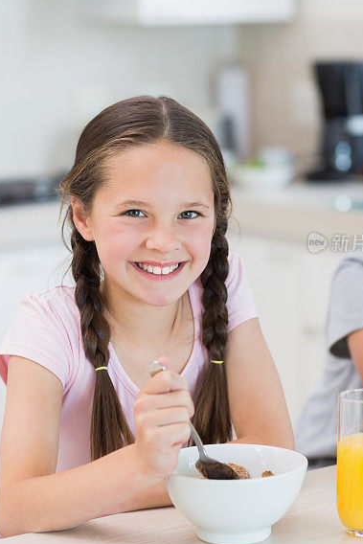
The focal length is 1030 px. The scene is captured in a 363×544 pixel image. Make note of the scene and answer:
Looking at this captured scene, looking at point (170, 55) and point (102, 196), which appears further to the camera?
point (170, 55)

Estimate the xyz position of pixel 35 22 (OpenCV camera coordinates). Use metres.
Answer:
(-0.49, -0.84, 3.47)

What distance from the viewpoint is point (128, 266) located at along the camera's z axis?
1.28 metres

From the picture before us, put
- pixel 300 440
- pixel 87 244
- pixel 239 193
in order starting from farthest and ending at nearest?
1. pixel 239 193
2. pixel 300 440
3. pixel 87 244

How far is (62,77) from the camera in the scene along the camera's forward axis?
3548mm

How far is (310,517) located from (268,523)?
9cm

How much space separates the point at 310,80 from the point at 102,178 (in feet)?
7.96

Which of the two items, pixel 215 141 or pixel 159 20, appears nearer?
pixel 215 141

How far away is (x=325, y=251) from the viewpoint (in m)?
2.95

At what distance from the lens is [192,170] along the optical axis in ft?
4.18

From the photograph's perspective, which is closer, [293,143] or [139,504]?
[139,504]

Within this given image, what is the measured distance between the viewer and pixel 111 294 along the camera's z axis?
1390mm

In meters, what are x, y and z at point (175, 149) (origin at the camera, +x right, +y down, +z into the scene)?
(-0.01, -0.15, 1.28)

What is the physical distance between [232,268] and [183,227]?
249mm

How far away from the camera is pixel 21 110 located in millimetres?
3484

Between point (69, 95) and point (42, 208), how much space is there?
665 millimetres

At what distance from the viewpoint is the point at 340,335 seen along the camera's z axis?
5.34 feet

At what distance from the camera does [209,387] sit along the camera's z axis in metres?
1.41

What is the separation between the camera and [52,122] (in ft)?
11.6

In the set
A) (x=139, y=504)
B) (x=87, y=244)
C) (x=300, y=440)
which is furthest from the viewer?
(x=300, y=440)

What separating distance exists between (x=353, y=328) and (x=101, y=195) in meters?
0.52

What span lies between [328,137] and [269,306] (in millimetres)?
646

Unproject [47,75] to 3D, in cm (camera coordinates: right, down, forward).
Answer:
(-46, -67, 352)
